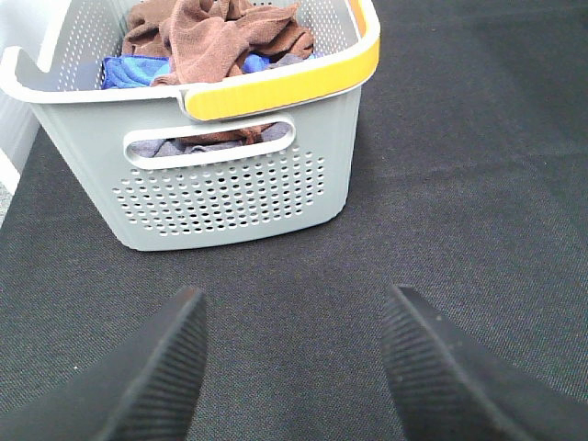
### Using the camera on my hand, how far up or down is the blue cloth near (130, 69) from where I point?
3.0 cm up.

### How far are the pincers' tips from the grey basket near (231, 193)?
Approx. 25.9 cm.

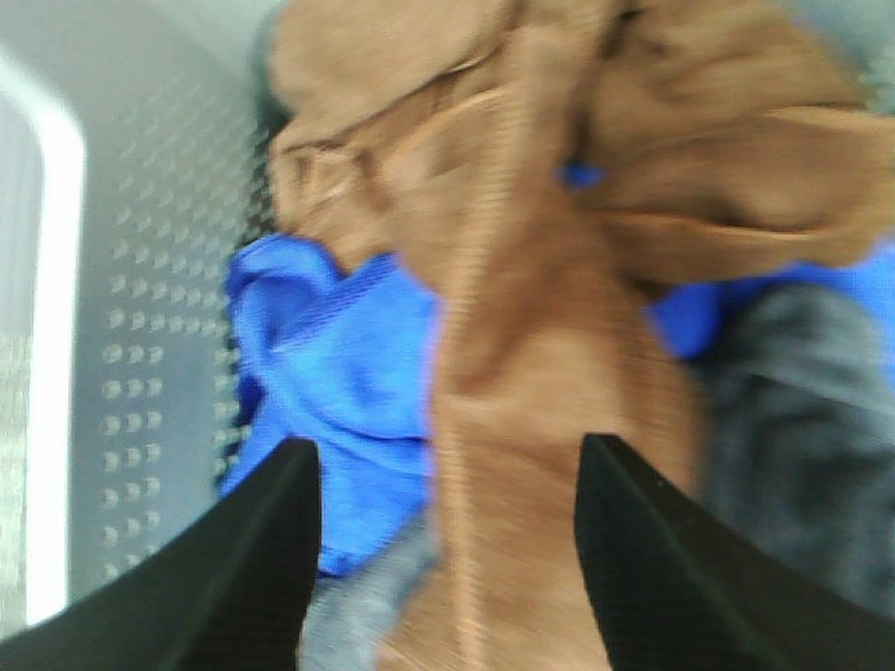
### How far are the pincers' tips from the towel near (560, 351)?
Approx. 8.6 cm.

